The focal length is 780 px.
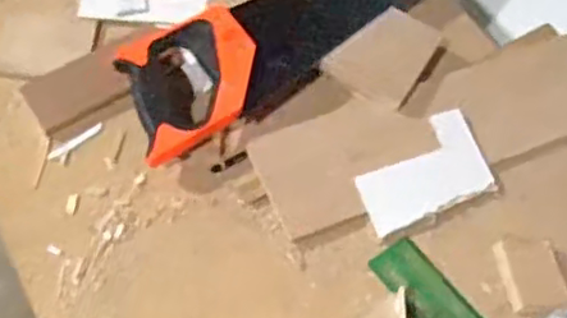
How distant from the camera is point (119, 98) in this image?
73.4 centimetres

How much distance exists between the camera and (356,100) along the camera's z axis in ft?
2.506

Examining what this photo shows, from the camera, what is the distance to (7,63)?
0.739 metres

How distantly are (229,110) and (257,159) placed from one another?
54 mm

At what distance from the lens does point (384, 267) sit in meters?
0.685

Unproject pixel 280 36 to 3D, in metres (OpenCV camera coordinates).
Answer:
(-0.003, -0.121, 0.767)

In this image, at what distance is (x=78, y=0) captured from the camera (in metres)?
0.778

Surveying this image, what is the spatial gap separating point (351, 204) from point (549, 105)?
0.228 metres

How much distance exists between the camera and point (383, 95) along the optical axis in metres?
0.766

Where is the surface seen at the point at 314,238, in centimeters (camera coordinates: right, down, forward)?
(2.7, 7.0, 70.1)

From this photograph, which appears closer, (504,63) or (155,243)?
(155,243)

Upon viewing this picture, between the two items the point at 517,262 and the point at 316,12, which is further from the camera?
the point at 316,12

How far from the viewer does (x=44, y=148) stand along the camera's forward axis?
702mm

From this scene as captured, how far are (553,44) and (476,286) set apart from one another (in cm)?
29.0

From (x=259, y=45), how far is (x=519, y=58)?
10.41 inches

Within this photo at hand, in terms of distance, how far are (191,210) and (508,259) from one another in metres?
0.283

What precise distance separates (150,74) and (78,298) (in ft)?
0.702

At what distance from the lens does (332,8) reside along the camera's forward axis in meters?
0.794

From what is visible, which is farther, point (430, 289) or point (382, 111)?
point (382, 111)

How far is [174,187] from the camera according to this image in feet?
2.313

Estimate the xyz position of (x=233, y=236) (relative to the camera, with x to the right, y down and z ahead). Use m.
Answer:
(-0.044, 0.069, 0.692)
